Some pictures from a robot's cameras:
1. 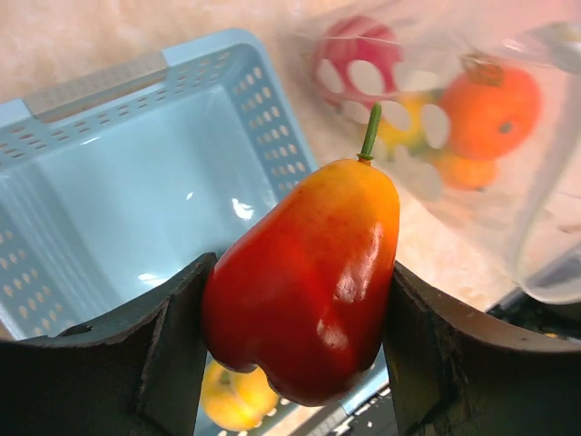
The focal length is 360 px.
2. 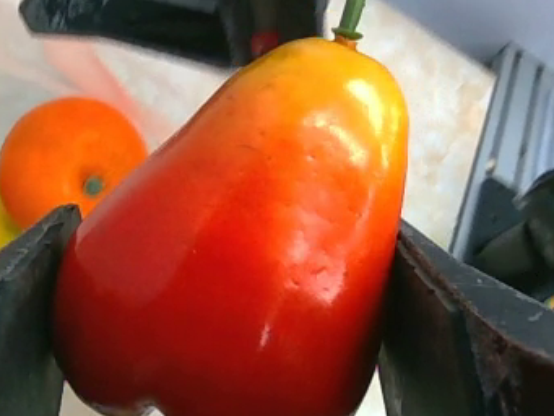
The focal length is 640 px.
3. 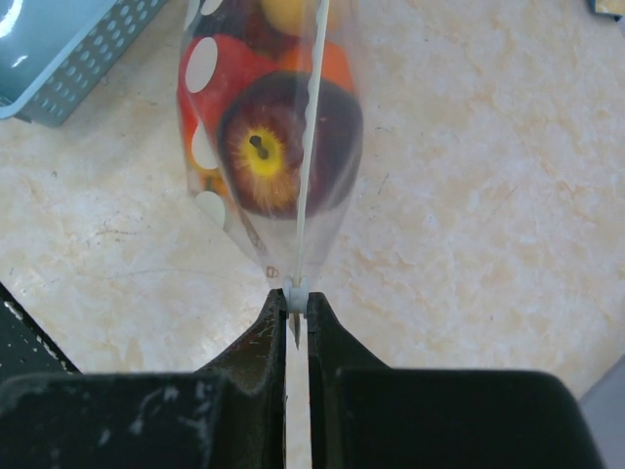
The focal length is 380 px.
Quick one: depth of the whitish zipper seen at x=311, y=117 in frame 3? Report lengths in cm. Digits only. 16.0
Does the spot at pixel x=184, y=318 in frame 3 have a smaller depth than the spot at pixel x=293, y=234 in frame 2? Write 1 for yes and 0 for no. 0
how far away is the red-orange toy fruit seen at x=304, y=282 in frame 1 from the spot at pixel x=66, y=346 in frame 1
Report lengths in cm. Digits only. 6.0
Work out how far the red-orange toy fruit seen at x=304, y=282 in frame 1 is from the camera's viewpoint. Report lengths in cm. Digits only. 10.0
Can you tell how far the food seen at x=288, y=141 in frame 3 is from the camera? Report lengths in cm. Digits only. 16.8
